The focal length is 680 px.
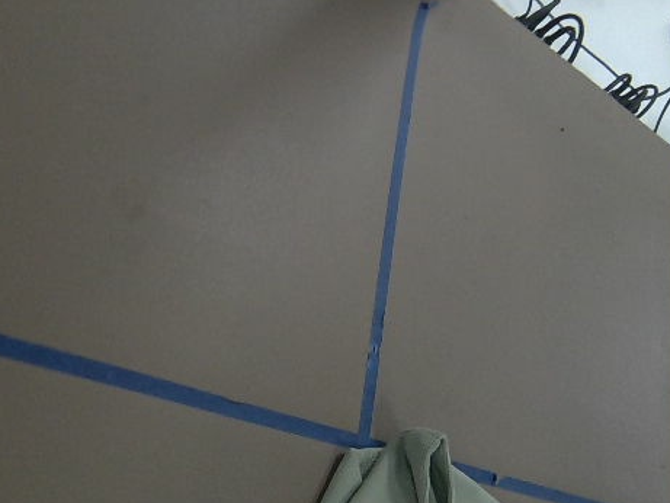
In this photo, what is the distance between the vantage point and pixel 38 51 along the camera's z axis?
0.310 m

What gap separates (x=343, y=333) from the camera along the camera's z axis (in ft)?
1.277

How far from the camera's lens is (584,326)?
537 millimetres

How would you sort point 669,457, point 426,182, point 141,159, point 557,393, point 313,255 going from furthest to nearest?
point 669,457, point 557,393, point 426,182, point 313,255, point 141,159

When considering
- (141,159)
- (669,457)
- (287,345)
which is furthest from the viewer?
(669,457)

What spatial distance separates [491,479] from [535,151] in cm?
25.0

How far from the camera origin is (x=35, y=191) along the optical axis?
0.974ft

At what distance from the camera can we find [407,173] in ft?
1.465

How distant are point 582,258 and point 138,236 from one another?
37.2 cm

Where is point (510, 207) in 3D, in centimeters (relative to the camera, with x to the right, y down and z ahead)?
(12.9, -3.2, 50.8)

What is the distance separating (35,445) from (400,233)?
0.814ft

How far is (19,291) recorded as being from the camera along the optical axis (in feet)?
0.931

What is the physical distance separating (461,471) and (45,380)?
0.876ft

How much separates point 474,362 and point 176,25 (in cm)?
27.8

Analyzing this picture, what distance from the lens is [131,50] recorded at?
0.338 metres

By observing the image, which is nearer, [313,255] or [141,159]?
[141,159]

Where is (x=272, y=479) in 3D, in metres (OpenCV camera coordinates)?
(-0.032, 0.118, 0.345)

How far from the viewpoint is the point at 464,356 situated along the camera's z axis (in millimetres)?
447

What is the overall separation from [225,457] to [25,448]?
0.097 m

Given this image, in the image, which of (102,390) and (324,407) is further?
(324,407)

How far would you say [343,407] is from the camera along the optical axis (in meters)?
0.380

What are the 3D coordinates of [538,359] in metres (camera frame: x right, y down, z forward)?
(0.146, 0.078, 0.494)

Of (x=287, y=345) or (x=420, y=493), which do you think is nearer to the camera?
(x=287, y=345)
